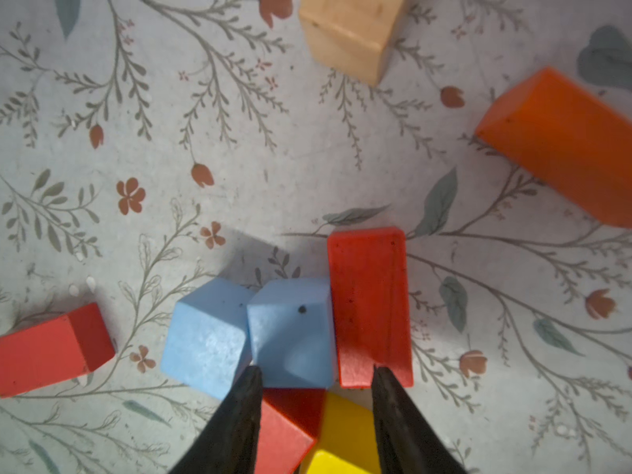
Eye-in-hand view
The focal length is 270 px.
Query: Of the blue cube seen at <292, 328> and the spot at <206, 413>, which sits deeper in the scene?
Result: The spot at <206, 413>.
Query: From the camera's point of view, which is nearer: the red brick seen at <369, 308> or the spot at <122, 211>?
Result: The red brick seen at <369, 308>.
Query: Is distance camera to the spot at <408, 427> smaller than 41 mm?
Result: No.
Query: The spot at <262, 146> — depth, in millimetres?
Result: Approximately 117 mm.
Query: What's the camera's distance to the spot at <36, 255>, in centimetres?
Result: Approximately 14.3 cm.
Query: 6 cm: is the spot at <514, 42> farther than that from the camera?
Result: Yes.
